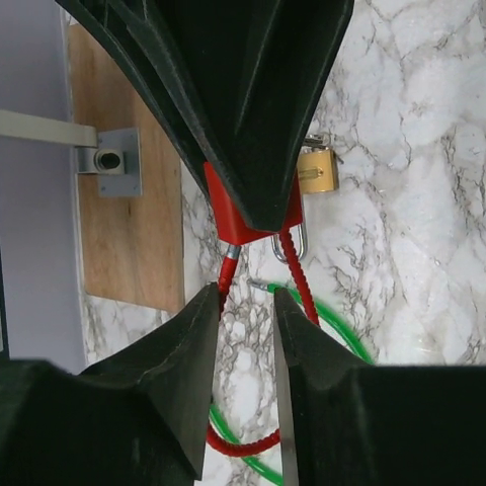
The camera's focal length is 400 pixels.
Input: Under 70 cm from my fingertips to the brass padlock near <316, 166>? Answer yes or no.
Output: Yes
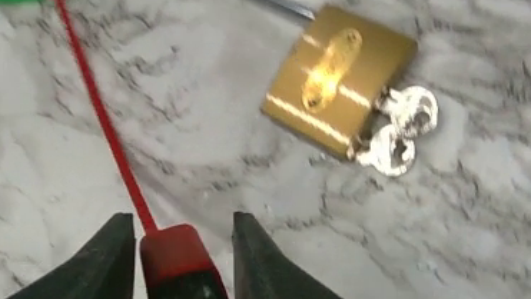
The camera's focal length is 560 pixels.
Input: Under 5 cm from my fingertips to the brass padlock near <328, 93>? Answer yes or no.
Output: No
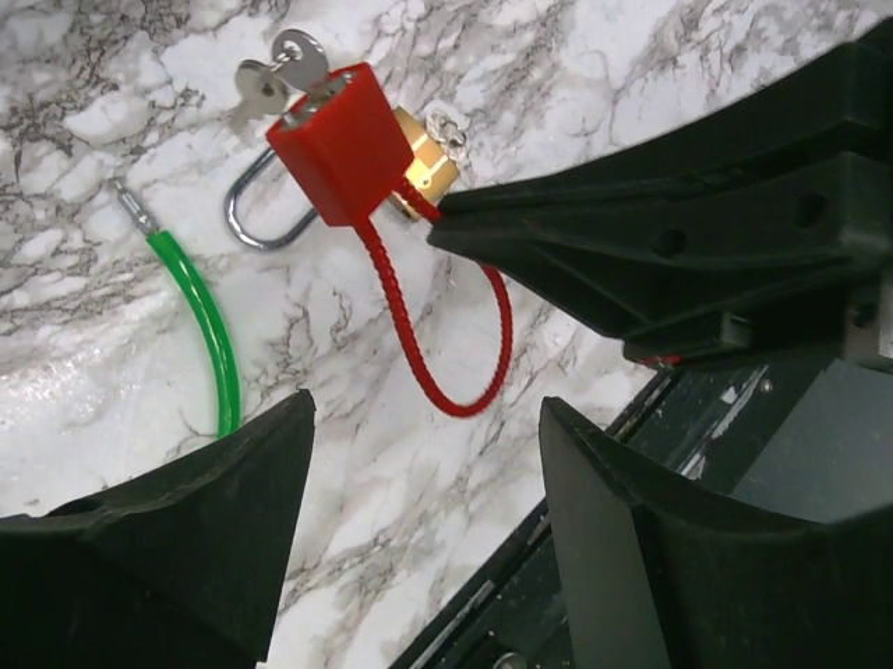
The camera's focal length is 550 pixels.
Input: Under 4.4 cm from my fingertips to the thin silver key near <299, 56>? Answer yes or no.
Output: No
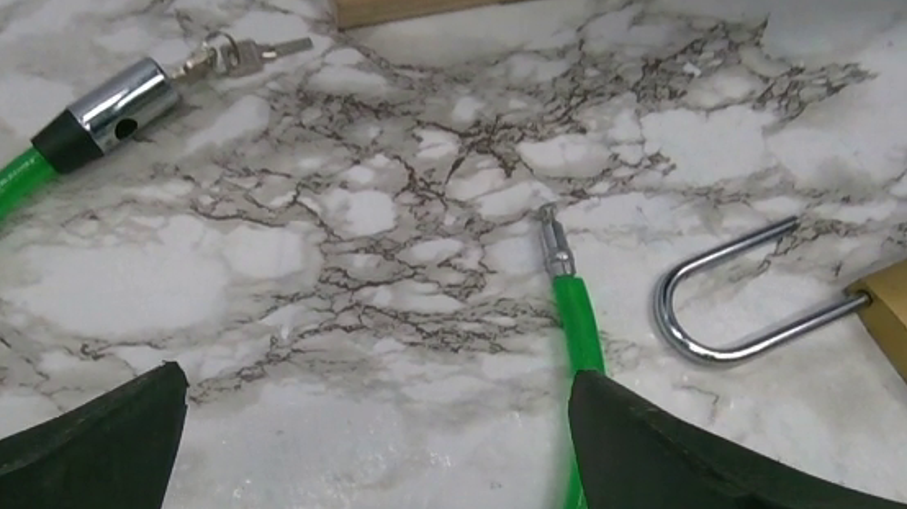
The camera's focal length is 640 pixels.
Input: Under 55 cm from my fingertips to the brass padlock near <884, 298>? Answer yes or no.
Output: Yes
